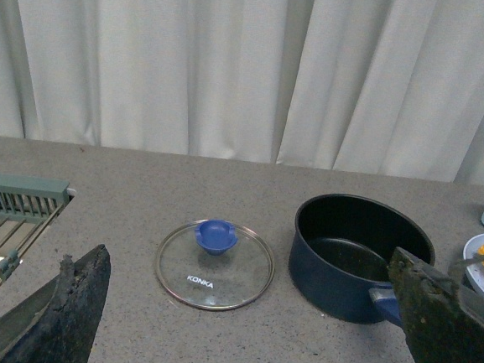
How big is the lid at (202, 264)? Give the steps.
Actual size ≈ 16.7 cm
Opposite edges: (156, 264), (273, 264)
Size in pixels = 273 − 156 = 117 px
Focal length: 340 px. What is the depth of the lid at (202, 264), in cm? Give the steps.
Depth = focal length × actual size / size in pixels = 340 × 16.7 / 117 = 48.5 cm
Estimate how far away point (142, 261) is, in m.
0.475
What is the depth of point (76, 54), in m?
0.661
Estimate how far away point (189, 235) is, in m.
0.524
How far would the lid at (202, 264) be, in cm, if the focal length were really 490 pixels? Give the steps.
Depth = focal length × actual size / size in pixels = 490 × 16.7 / 117 = 69.9 cm
